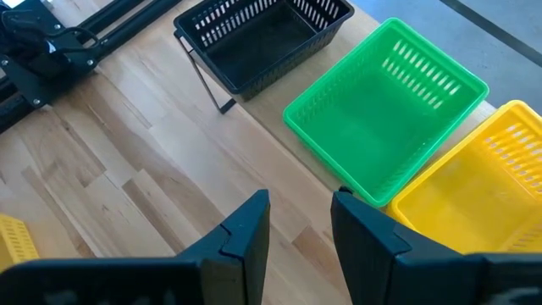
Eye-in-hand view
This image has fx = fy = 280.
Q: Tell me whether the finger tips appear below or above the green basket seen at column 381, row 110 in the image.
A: Below.
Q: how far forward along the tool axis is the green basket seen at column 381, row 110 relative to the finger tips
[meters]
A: Roughly 0.20 m.
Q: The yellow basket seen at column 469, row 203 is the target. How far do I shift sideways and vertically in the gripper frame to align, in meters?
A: Right: 0.18 m, then down: 0.09 m.
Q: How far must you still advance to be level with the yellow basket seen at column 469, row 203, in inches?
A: Roughly 6 in.
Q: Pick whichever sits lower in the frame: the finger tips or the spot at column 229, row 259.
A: The spot at column 229, row 259.
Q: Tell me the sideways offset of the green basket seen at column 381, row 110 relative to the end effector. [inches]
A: Right: 4 in.
